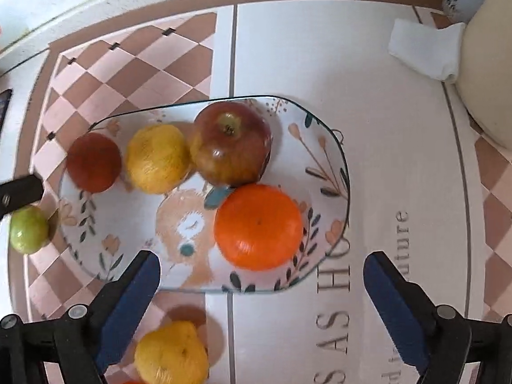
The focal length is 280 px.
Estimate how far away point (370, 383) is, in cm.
18.7
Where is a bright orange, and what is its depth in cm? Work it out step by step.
Position in the image: (259, 227)
Opposite edges: (214, 219), (303, 237)
Apparent size = √((303 − 214)² + (237 − 219)²) = 91 px
Physical size ≈ 6.2 cm
Depth = focal length × physical size ÷ apparent size = 280 × 6.2 ÷ 91 = 19.1 cm
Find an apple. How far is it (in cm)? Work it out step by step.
Position in the image: (230, 143)
Opposite edges: (229, 101), (231, 187)
Apparent size = √((231 − 229)² + (187 − 101)²) = 86 px
Physical size ≈ 6.1 cm
Depth = focal length × physical size ÷ apparent size = 280 × 6.1 ÷ 86 = 19.9 cm
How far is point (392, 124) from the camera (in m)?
0.235
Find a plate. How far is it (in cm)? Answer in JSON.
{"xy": [115, 254], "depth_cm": 23.0}
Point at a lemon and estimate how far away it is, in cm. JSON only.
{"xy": [158, 158], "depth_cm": 19.5}
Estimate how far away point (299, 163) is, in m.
0.229
